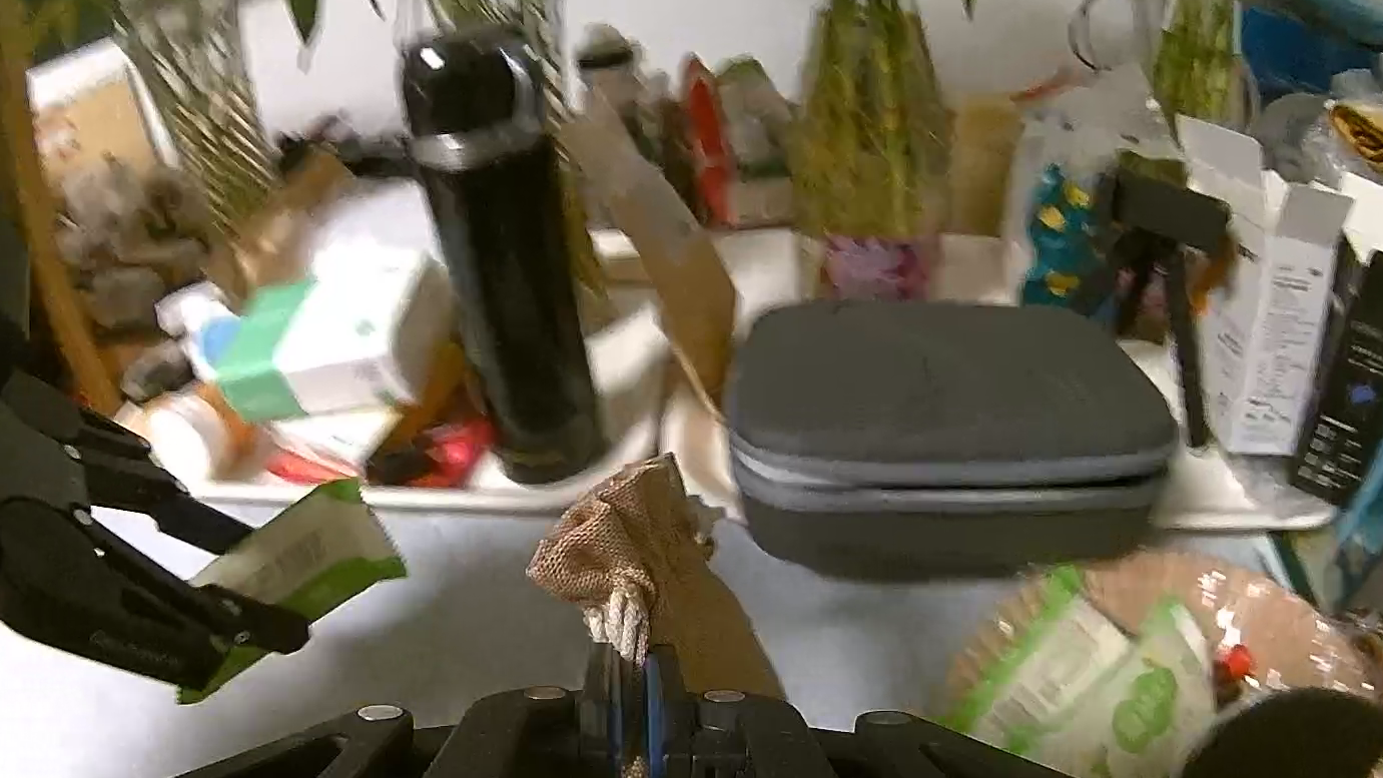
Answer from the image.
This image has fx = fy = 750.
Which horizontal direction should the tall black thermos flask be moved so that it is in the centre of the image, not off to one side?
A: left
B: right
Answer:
B
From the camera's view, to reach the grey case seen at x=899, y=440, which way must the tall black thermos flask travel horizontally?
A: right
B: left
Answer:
A
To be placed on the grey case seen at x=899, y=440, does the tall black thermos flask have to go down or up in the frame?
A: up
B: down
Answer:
B
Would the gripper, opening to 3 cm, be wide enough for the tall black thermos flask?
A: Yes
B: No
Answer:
B
